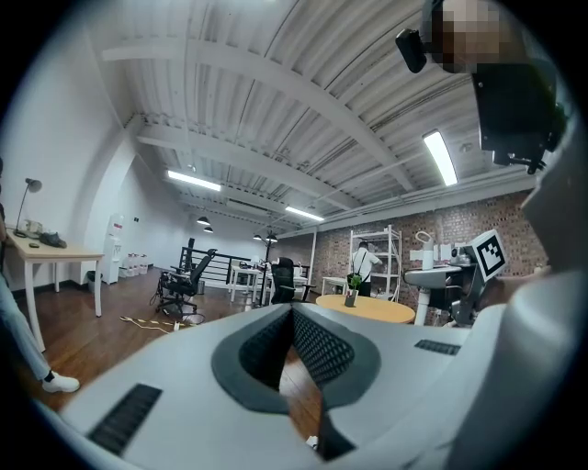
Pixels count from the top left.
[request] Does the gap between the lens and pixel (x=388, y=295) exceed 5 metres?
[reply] no
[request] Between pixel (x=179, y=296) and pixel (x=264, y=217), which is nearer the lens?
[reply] pixel (x=179, y=296)
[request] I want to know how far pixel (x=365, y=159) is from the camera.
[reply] approximately 2.54 metres
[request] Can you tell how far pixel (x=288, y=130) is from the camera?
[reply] approximately 2.14 metres
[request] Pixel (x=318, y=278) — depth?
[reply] approximately 5.45 metres
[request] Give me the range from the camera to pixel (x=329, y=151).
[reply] approximately 2.53 metres
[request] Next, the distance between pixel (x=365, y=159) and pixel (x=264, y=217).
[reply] approximately 4.93 metres
